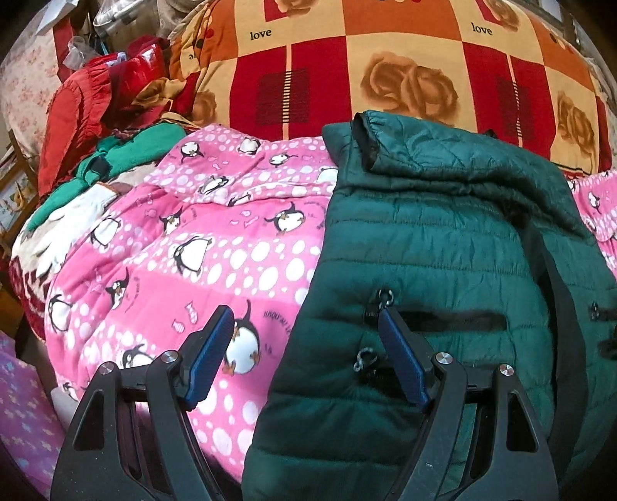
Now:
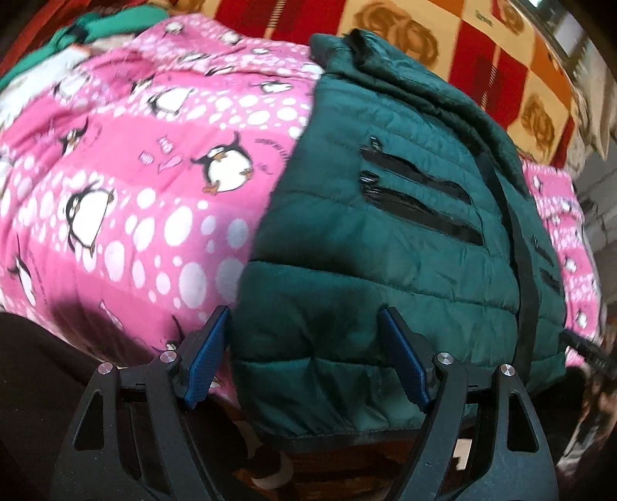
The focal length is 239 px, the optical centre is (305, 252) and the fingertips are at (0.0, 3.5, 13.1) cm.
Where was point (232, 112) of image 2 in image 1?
[245, 272]
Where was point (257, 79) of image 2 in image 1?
[273, 208]
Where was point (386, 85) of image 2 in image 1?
[403, 182]
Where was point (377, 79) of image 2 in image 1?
[392, 178]
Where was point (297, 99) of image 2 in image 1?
[307, 241]
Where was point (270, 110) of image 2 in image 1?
[279, 265]
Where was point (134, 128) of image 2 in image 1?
[165, 289]
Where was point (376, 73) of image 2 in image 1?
[388, 172]
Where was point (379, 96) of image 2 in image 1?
[397, 206]
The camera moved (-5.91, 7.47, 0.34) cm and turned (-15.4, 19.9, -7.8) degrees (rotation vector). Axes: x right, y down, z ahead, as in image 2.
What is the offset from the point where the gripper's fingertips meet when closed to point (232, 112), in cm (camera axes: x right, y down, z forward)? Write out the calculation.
In image 1: (245, 272)
Lens distortion: too large to triangulate
Depth: about 17.5 cm
Right of the camera: about -6.4 cm
Down from the camera: about -12.2 cm
From the fingertips = (right, down, depth) - fingertips = (-6.4, -12.2, 17.5) - (0.0, 3.5, 13.1) = (-6.4, -15.7, 4.4) cm
Would closing now pinch that exact spot? no
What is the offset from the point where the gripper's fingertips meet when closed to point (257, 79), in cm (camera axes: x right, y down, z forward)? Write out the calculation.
In image 1: (273, 208)
Lens distortion: too large to triangulate
Depth: about 22.7 cm
Right of the camera: about -5.8 cm
Down from the camera: about -20.9 cm
From the fingertips = (right, down, depth) - fingertips = (-5.8, -20.9, 22.7) - (0.0, 3.5, 13.1) = (-5.8, -24.4, 9.6) cm
Would closing now pinch that exact spot? no
